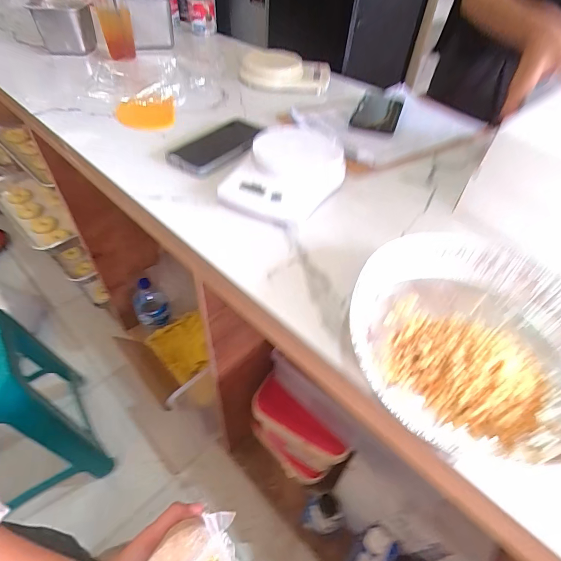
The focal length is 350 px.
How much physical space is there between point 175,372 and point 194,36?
0.90m

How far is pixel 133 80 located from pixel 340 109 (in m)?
0.45

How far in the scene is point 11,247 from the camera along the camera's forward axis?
58.84 inches

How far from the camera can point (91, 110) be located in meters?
0.65

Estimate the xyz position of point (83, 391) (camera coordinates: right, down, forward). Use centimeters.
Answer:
(-61.1, 34.4, 109.0)

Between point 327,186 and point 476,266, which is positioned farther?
point 327,186

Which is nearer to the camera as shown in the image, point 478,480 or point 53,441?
point 478,480

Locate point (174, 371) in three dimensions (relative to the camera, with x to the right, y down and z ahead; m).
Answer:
(-0.268, 0.229, 0.883)

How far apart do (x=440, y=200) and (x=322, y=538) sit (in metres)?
0.78

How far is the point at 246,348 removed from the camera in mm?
630

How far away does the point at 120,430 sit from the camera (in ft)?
3.45

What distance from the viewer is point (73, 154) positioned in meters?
0.56

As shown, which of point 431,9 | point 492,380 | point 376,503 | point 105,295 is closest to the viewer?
point 492,380

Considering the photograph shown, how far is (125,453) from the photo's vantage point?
1.01 meters

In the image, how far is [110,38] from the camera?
0.88 metres

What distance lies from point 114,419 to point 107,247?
1.746 ft

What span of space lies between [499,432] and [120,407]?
108.4 centimetres

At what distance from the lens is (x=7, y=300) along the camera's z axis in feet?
3.74

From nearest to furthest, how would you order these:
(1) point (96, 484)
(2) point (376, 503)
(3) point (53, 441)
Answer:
1. (2) point (376, 503)
2. (3) point (53, 441)
3. (1) point (96, 484)

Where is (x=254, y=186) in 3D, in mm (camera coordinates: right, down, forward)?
(-34, -121, 452)

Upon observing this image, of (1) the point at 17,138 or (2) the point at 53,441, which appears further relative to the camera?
(1) the point at 17,138

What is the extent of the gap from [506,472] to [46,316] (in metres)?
1.43

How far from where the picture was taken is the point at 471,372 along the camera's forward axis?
0.29 m
